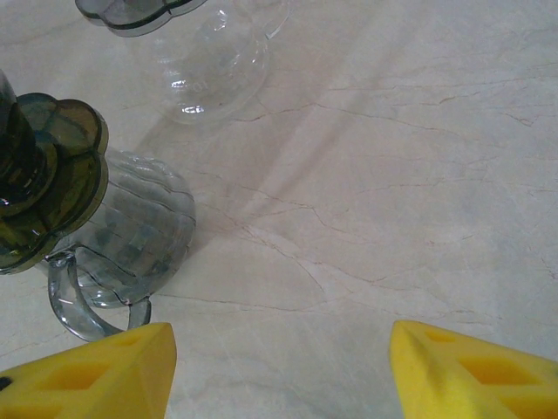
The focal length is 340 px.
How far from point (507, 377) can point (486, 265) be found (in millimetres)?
153

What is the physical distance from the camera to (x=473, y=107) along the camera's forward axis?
9.31 inches

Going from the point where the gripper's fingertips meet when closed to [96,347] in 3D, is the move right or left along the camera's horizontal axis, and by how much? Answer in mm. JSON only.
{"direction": "left", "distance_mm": 41}

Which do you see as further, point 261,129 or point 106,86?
point 106,86

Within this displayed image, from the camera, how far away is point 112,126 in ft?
0.991

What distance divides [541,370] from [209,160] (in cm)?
23.8

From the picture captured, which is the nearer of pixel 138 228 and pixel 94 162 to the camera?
pixel 94 162

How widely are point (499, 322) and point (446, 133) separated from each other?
0.124 meters

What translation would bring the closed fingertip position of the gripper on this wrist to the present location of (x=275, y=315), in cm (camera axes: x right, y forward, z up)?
(-0.1, 12.3, -3.1)

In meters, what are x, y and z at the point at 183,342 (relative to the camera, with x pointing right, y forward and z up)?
(-0.059, 0.222, -0.086)

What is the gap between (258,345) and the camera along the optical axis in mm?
211

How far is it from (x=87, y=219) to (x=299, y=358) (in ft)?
0.458

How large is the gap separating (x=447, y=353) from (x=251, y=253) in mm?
171

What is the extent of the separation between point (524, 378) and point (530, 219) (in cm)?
17.8

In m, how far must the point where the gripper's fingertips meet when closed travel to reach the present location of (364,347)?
0.125

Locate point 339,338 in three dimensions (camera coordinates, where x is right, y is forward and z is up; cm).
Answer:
(3.8, 20.3, -7.6)

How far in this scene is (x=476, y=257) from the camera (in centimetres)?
20.3

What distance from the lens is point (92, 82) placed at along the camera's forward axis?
0.328m

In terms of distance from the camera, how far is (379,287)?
20.8cm

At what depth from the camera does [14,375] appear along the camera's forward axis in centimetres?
6.5

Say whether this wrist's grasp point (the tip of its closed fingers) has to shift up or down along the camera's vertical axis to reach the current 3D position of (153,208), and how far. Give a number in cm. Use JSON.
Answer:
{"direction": "up", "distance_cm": 3.7}

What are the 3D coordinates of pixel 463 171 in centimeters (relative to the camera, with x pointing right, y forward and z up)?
(12.3, 22.2, 2.6)

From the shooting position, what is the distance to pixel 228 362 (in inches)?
8.32

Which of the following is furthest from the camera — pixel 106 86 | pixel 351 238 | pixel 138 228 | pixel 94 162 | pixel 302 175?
pixel 106 86

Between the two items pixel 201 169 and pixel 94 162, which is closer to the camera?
pixel 94 162

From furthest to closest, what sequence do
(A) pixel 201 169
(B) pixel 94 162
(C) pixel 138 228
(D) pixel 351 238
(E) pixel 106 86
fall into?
(E) pixel 106 86 → (A) pixel 201 169 → (D) pixel 351 238 → (C) pixel 138 228 → (B) pixel 94 162

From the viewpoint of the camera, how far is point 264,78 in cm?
28.5
